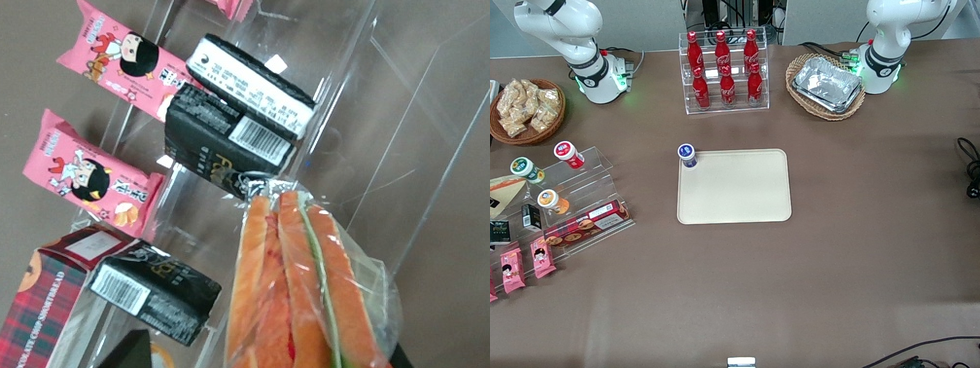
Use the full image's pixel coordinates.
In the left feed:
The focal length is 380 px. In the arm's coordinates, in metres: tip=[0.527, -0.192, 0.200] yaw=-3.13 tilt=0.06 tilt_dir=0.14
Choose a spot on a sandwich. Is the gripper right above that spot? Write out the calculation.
Sandwich: at (302, 310)
Going straight down, the gripper lands at: (263, 332)
Error right in the image ≈ 0.017 m
Error up in the image ≈ 0.021 m
Image right, in the arm's axes = (cos(yaw), sin(yaw)) = (cos(-3.13), sin(-3.13)) = (-1.000, -0.012)
Image up, in the arm's axes = (-sin(yaw), cos(yaw)) = (0.012, -1.000)
Move = error right * image right + error up * image up = 0.017 * (-1.000, -0.012) + 0.021 * (0.012, -1.000) = (-0.017, -0.021) m
Target = tip + move = (0.527, -0.192) + (-0.017, -0.021) = (0.510, -0.213) m
Distance to move = sqrt((-0.017)^2 + (-0.021)^2) = 0.027 m
Lined up (within 0.02 m)? 0.027 >= 0.02, so no
